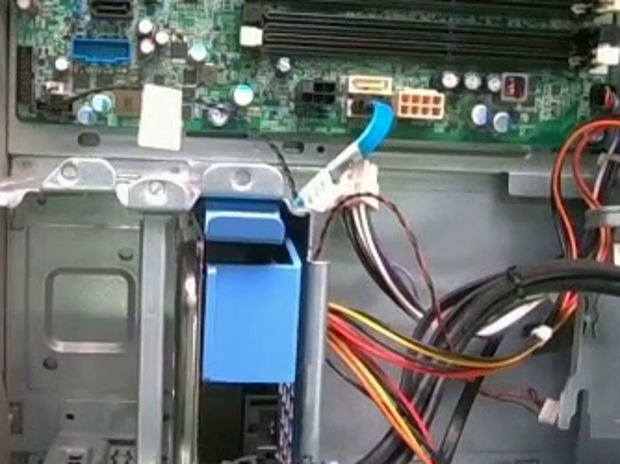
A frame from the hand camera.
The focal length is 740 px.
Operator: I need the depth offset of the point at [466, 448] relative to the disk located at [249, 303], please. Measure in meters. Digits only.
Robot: 0.188
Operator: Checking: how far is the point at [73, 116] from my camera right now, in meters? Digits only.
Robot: 0.285
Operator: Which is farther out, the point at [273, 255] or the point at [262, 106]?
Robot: point at [262, 106]
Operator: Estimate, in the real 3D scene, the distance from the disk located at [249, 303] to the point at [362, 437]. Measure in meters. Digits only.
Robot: 0.192
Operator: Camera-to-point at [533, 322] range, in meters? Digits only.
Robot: 0.351
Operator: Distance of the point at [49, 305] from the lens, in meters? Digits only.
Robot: 0.308
